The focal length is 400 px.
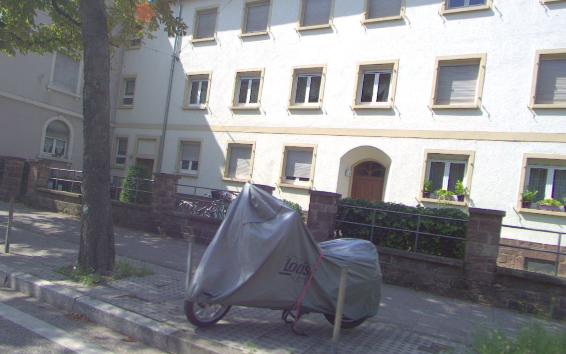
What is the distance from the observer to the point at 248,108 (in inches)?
669

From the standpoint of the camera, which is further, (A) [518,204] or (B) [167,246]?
(A) [518,204]

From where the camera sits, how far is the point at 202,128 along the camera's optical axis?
18.0 m

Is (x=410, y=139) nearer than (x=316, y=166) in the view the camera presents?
Yes

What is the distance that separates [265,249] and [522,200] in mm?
11022

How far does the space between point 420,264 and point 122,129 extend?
56.0ft

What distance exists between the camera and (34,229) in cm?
891

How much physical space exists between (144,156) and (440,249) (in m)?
15.1

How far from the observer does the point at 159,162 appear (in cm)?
1895

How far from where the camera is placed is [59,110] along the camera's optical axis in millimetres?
17801

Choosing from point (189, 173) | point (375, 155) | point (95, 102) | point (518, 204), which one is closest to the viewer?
point (95, 102)

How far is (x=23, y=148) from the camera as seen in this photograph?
54.1 ft

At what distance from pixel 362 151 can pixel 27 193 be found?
12.9 m

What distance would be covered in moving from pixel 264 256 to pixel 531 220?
36.4 ft

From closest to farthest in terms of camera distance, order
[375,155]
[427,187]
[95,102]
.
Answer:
[95,102]
[427,187]
[375,155]

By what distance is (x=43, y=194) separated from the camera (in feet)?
43.2

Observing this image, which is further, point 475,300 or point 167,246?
point 167,246

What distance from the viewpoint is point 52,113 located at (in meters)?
17.6

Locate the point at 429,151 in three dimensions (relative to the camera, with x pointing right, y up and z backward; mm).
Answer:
(4766, 788, -13685)

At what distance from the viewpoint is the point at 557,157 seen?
39.8 ft

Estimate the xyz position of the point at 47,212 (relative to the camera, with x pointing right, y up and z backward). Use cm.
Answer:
(-778, -111, -1274)

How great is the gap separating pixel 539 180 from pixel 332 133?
657 cm

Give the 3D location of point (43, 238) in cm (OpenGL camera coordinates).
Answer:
(-502, -123, -805)
